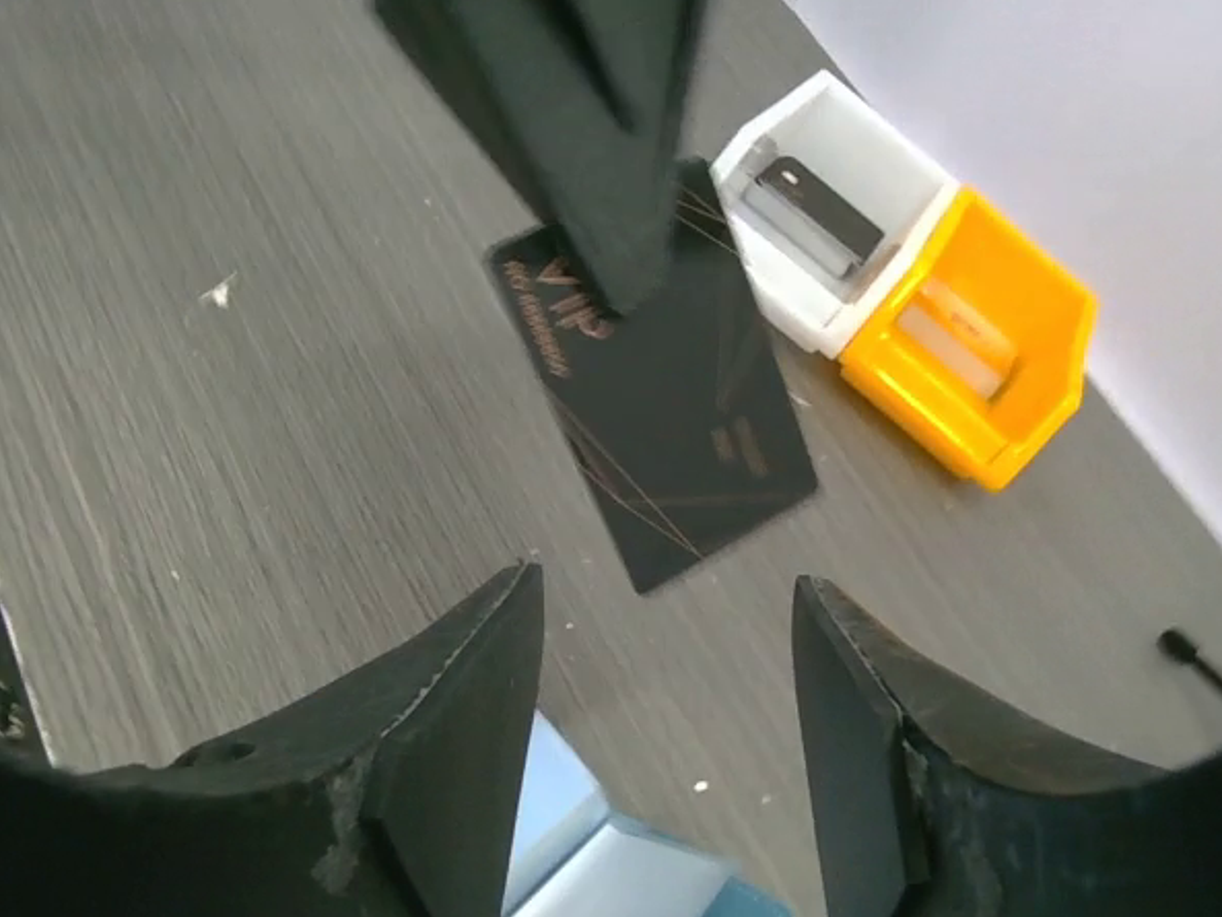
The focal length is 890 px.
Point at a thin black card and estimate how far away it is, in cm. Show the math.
Position in the image: (662, 376)
Edges: (561, 424), (766, 331)
Apparent span = √((766 - 561)² + (424 - 331)²) = 225 px
Real span ≈ 5.0 cm
Distance from the camera = focal length · real span / apparent span = 890 · 5.0 / 225 = 19.8 cm
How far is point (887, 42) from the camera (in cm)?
80.8
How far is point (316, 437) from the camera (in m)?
0.348
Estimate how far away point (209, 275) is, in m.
0.365
